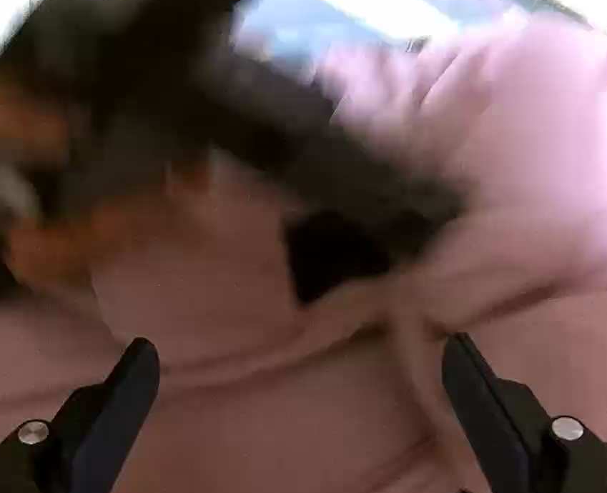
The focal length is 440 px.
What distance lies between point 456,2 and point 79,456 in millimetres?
848

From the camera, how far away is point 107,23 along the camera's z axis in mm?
107

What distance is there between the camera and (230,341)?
20.1 cm

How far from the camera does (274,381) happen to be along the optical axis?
7.72 inches

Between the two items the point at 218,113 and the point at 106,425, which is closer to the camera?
the point at 106,425

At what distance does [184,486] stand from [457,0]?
0.841 meters

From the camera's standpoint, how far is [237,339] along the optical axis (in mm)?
203

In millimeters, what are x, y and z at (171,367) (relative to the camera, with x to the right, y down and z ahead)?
(-60, 55, 188)

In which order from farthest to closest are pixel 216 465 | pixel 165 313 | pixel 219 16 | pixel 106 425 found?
pixel 165 313, pixel 216 465, pixel 219 16, pixel 106 425

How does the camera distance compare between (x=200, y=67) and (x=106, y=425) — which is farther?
(x=200, y=67)

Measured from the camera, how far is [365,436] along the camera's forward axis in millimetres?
185

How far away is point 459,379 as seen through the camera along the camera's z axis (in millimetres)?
105

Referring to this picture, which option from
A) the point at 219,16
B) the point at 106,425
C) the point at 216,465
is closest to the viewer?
the point at 106,425

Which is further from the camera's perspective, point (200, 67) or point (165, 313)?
point (165, 313)

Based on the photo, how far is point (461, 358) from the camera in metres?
0.105

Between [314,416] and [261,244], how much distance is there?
93 mm

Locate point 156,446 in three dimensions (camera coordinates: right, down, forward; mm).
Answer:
(-61, 85, 165)

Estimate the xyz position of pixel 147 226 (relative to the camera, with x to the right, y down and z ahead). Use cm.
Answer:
(-7.2, -0.9, 19.6)

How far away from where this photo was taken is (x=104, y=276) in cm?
19.7

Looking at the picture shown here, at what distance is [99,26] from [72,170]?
62 millimetres

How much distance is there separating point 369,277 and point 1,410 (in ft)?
0.673

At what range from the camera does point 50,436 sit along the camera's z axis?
0.070 m

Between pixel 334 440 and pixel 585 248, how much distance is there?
5.91 inches
